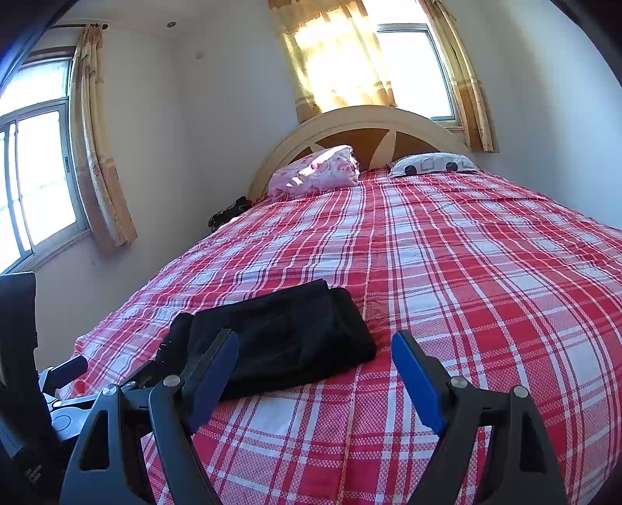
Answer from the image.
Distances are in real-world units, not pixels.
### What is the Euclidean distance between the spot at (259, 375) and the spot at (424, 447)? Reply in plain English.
Estimated: 17.7 cm.

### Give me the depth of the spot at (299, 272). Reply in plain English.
46.4 cm from the camera.

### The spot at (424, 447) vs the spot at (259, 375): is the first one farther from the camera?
No

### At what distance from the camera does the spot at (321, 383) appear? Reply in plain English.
It's about 23.3 cm away.

